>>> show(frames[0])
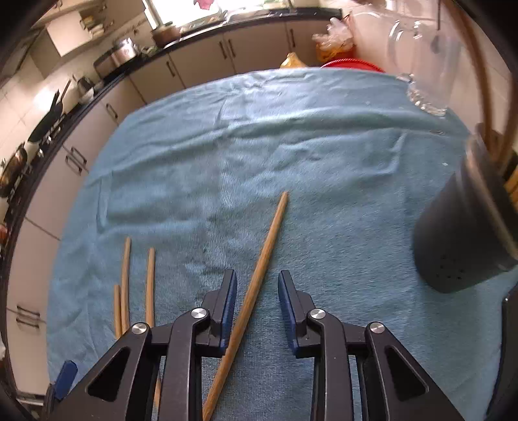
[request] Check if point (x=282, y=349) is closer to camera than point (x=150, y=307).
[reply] yes
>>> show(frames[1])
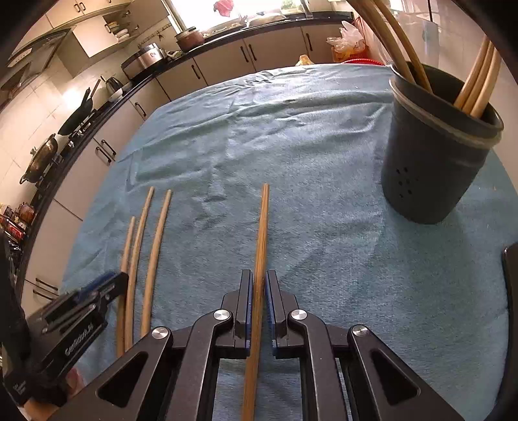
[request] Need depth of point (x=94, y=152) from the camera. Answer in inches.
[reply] around 29.1 in
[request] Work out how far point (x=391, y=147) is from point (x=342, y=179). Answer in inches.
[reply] around 2.2 in
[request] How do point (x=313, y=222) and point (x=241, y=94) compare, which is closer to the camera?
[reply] point (x=313, y=222)
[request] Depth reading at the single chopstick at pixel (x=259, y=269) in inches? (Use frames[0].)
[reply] around 5.2 in
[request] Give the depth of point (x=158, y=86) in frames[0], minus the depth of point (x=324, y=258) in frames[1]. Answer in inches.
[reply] 35.3 in
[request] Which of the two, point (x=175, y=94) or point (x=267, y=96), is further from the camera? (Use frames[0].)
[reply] point (x=175, y=94)
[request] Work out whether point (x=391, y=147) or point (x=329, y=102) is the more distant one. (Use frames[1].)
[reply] point (x=329, y=102)
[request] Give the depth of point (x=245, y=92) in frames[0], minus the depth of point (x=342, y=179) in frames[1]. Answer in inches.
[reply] 4.2 in
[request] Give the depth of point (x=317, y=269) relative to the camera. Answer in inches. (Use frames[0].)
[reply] around 5.1 in
